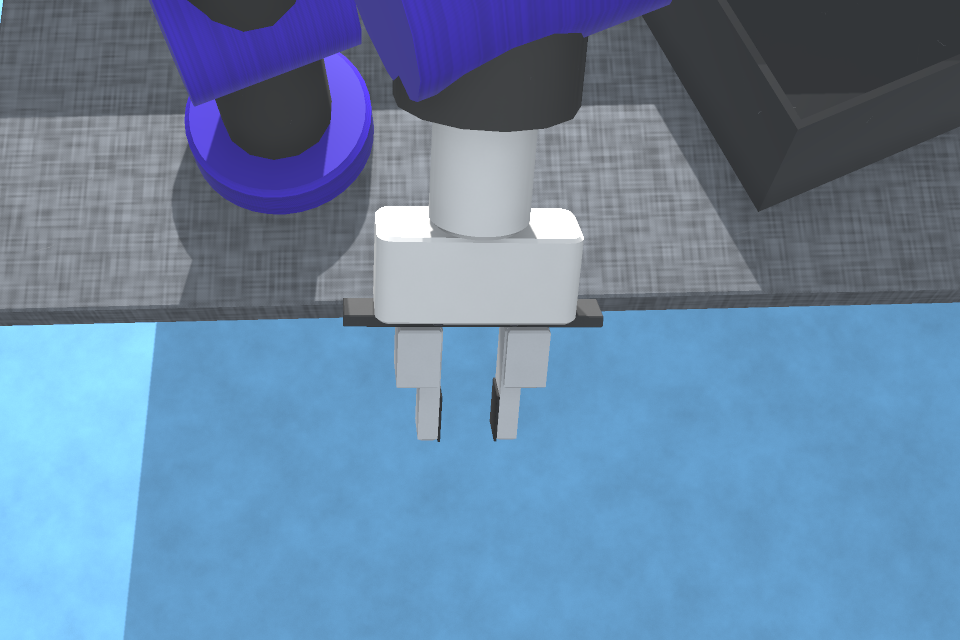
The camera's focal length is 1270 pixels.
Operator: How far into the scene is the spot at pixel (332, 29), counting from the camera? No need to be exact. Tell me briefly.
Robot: Its depth is about 772 millimetres.
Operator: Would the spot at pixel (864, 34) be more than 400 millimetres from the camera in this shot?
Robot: Yes.
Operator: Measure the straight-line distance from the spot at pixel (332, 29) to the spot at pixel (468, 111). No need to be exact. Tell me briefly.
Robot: My estimate is 303 millimetres.
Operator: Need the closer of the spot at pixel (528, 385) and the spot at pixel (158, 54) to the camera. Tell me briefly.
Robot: The spot at pixel (528, 385) is nearer.
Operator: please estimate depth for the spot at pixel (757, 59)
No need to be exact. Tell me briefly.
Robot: It's roughly 839 millimetres from the lens.
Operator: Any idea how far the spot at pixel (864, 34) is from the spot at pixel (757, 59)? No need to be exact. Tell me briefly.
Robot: Looks like 192 millimetres.
